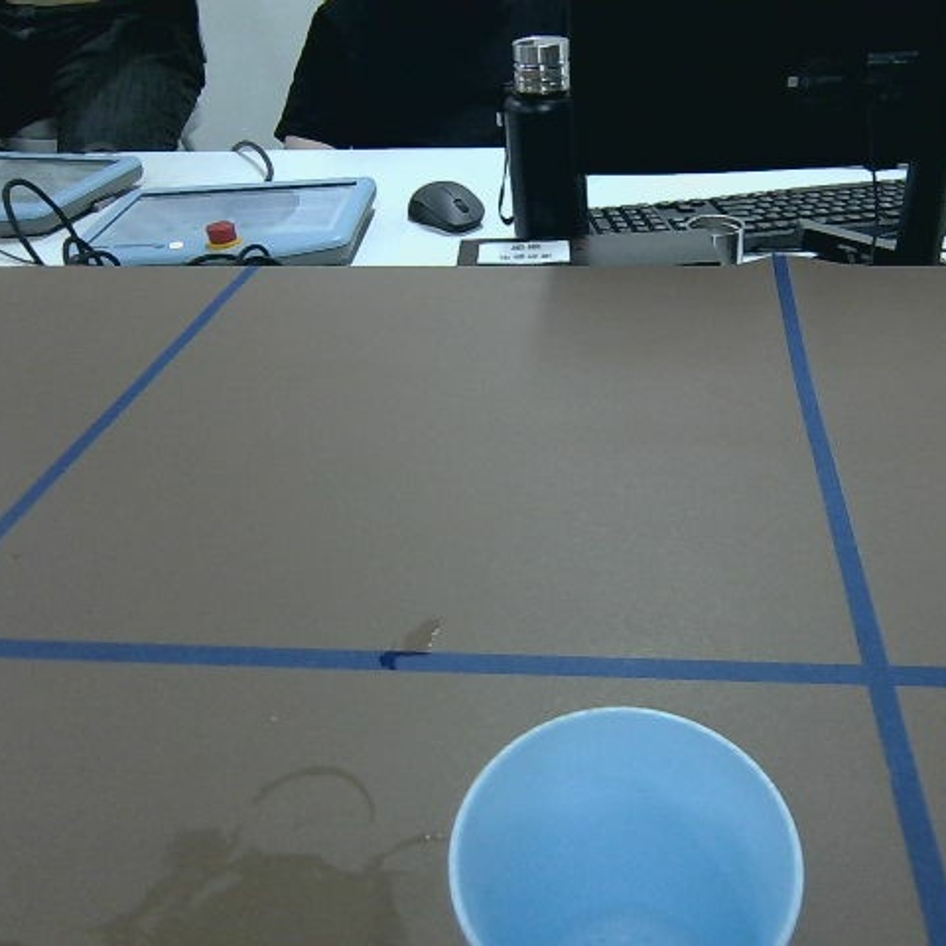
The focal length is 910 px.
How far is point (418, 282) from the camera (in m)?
0.663
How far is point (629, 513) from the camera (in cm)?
43.2
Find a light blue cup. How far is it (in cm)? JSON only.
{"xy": [621, 826], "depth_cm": 24.5}
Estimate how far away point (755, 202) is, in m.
1.009
